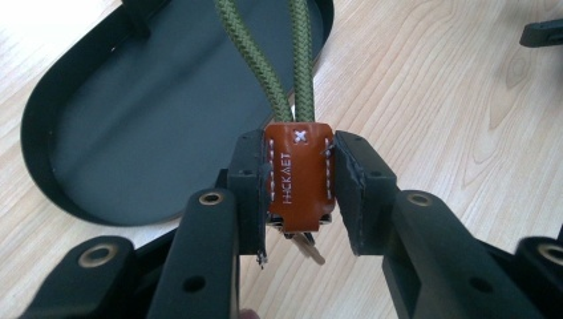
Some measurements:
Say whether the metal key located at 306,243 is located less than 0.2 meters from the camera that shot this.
yes
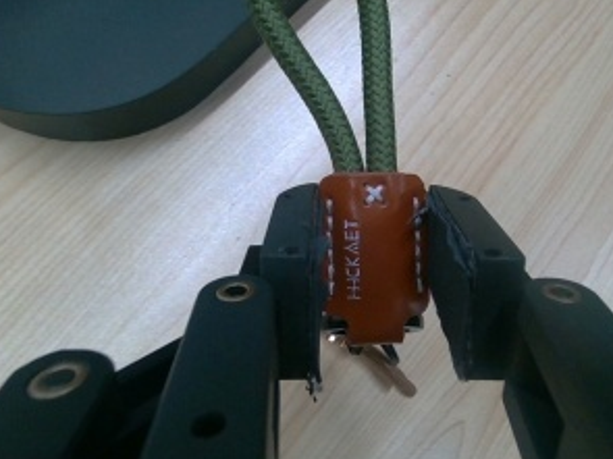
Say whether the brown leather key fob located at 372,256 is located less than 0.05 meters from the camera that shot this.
no
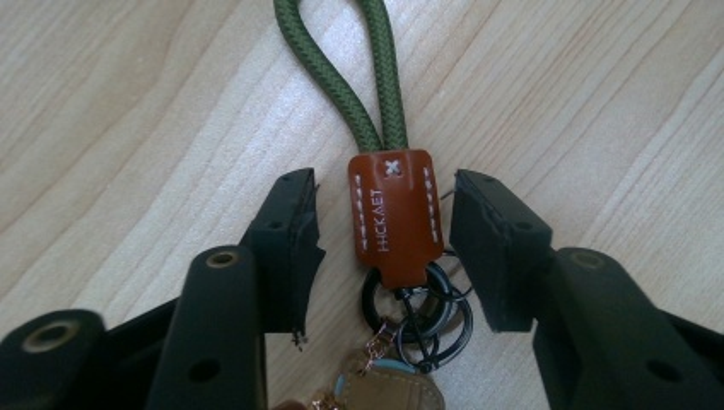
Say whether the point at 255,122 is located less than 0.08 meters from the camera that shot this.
no
